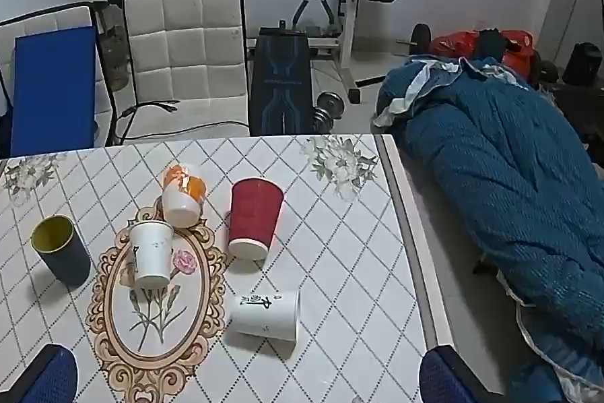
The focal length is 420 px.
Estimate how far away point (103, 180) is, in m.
0.791
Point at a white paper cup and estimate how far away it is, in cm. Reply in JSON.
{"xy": [271, 314], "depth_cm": 54.7}
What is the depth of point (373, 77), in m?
2.312
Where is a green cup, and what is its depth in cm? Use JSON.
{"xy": [54, 238], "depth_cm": 61.0}
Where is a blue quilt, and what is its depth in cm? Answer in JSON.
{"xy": [588, 275], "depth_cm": 90.4}
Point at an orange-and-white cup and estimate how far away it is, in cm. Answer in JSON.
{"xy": [181, 183], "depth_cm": 68.1}
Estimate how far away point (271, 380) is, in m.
0.551
